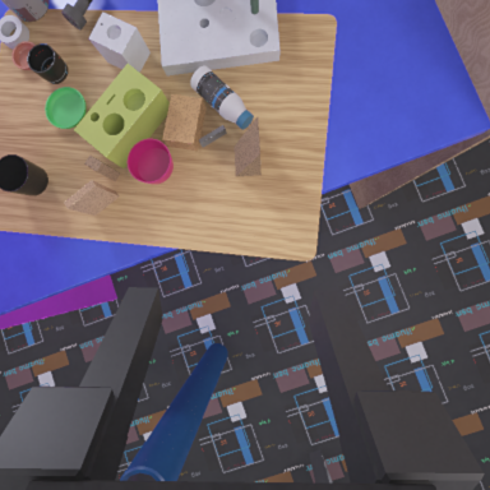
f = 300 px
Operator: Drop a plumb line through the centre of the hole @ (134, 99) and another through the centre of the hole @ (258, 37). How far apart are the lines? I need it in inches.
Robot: 9 in
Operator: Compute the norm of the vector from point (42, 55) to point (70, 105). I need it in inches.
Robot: 4 in
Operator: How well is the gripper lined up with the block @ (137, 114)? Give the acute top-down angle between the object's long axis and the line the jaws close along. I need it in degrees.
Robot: 51°
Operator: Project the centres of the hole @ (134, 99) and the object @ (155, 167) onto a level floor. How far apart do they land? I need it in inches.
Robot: 4 in
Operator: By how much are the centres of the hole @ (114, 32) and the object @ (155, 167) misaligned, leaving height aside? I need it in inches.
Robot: 9 in
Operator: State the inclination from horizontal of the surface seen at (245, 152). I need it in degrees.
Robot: 67°
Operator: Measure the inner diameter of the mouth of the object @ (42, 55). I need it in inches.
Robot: 2 in
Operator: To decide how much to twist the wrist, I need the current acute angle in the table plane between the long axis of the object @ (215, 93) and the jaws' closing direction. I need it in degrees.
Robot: 44°
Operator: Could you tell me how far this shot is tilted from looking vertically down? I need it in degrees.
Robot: 5°
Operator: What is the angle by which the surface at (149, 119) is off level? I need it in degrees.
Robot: 90°
